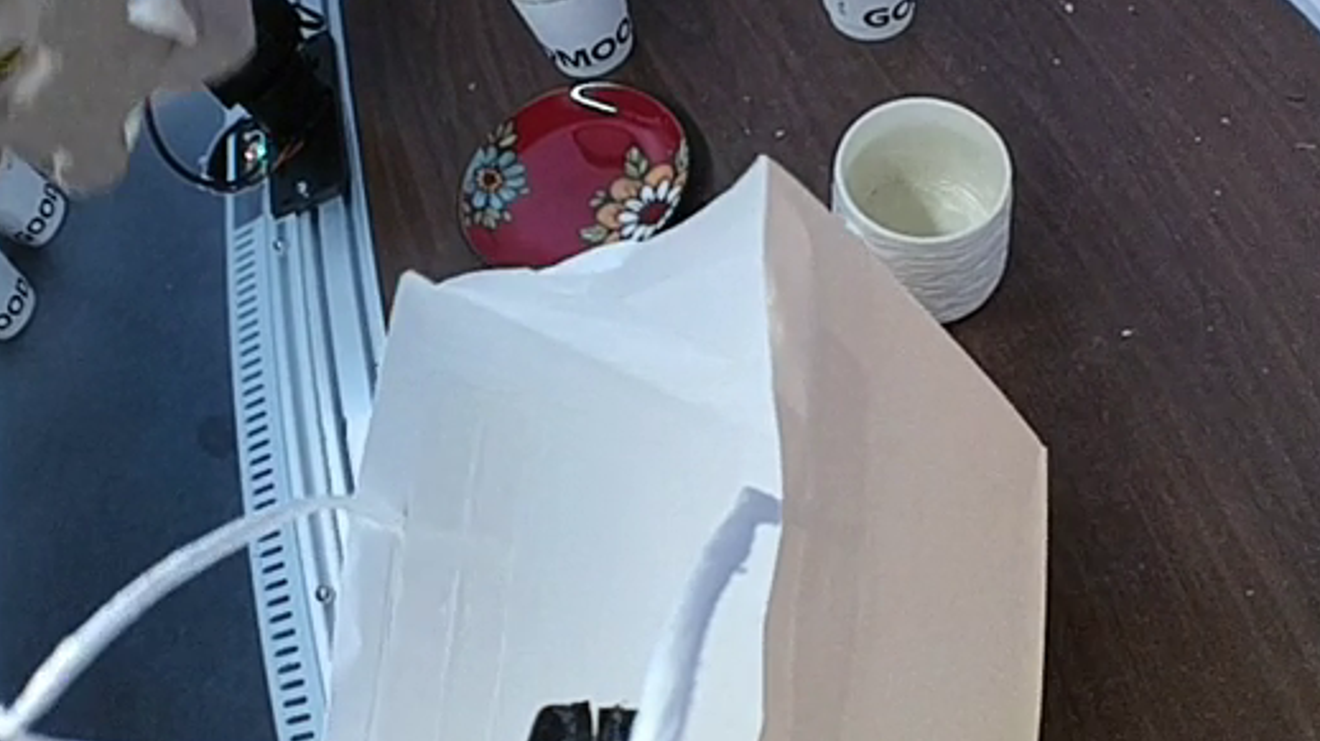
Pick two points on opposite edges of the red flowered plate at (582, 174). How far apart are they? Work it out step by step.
Real span ≈ 15.6 cm
Edges: (459, 203), (685, 141)
Apparent span = √((685 − 459)² + (203 − 141)²) = 234 px
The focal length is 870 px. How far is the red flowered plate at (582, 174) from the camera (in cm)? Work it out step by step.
Depth = focal length × real span ÷ apparent span = 870 × 15.6 ÷ 234 = 58.0 cm
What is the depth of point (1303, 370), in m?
0.369
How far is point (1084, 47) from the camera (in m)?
0.508
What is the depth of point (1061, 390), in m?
0.415
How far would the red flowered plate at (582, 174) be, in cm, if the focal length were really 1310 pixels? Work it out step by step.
Depth = focal length × real span ÷ apparent span = 1310 × 15.6 ÷ 234 = 87.3 cm
